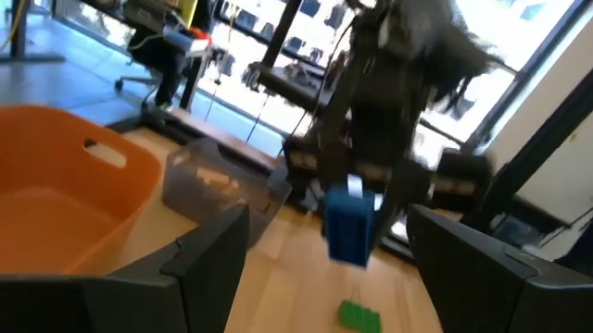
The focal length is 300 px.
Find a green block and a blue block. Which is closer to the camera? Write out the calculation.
Green block: at (359, 319), depth ≈ 45.9 cm
Blue block: at (348, 209), depth ≈ 21.8 cm
Comparison: 21.8 < 45.9
Closer: blue block
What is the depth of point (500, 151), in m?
3.210
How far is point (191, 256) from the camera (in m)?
0.068
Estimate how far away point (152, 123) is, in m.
0.673
